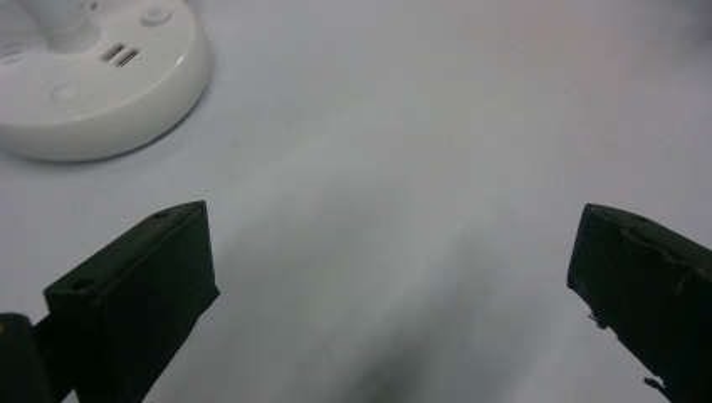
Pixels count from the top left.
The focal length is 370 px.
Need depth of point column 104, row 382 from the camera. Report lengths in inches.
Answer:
2.4 inches
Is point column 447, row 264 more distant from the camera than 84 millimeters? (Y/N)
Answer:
Y
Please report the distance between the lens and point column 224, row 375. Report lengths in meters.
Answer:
0.135 meters
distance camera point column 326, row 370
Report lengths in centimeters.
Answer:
13.8 centimeters
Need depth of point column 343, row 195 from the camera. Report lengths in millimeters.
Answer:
177 millimeters
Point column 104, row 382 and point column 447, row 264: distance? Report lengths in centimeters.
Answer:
13.1 centimeters
